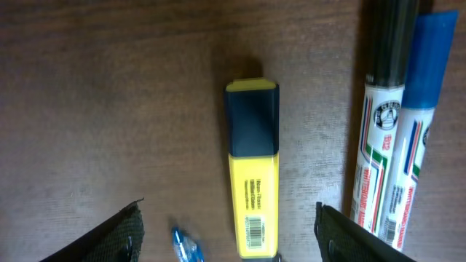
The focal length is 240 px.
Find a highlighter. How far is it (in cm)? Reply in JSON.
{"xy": [253, 175], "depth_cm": 11.9}
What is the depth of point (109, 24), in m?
0.107
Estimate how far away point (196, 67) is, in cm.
11.4
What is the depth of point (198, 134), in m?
0.129
